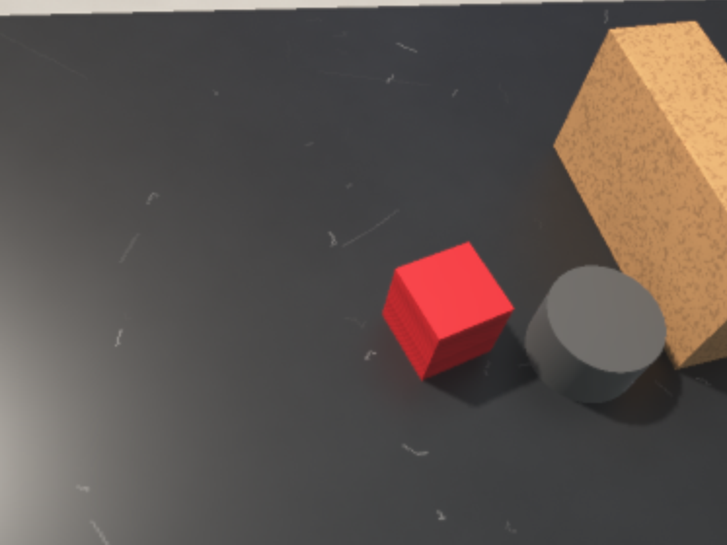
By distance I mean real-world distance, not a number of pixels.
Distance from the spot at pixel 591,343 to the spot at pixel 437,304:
0.052 m
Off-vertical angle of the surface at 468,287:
90°
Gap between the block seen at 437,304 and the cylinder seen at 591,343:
0.013 m
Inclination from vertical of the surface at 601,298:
90°
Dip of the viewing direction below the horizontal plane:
55°
